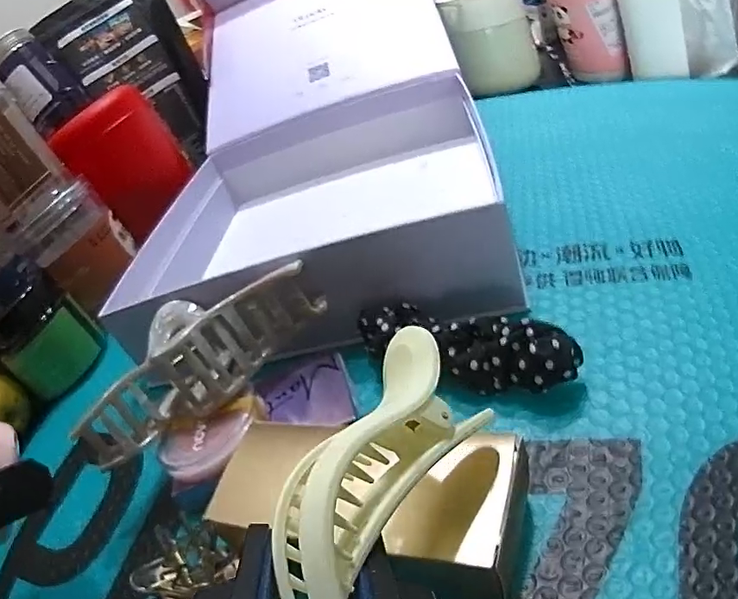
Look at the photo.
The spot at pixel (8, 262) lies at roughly 0.36 m from the camera.
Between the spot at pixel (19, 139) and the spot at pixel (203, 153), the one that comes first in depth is the spot at pixel (19, 139).
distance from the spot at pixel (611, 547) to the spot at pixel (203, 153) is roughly 0.51 m
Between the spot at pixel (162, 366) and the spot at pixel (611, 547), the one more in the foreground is the spot at pixel (611, 547).
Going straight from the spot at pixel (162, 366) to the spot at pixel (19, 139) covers 0.27 m.
